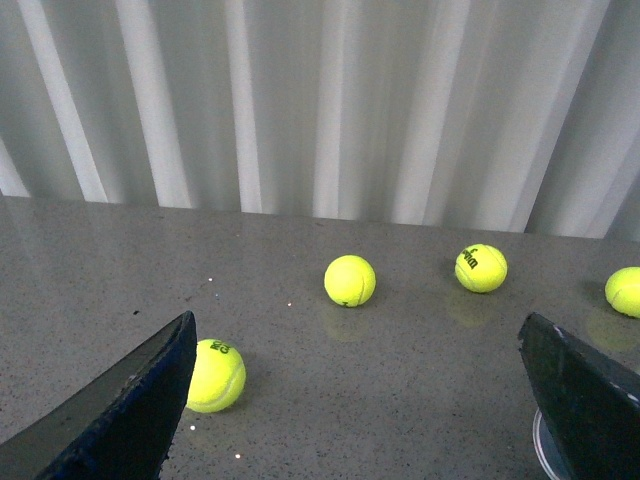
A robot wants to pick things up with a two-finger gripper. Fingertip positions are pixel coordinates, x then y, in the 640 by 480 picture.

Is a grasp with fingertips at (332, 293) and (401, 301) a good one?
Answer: No

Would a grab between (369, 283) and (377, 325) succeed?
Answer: No

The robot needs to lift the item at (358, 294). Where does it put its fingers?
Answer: [[317, 280], [382, 285]]

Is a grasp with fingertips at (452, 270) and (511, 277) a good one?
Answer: Yes

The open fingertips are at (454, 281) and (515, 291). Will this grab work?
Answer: No

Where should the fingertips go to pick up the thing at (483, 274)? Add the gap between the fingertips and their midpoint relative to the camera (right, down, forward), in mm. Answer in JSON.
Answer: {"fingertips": [[452, 269], [510, 276]], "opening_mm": 81, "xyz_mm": [229, 39, 566]}

